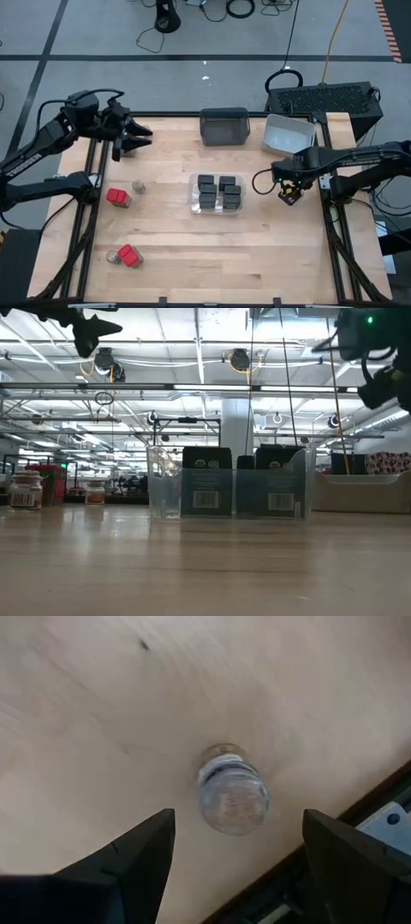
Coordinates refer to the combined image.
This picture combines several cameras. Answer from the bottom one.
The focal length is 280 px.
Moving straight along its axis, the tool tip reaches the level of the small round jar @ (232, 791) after 3.6 cm.
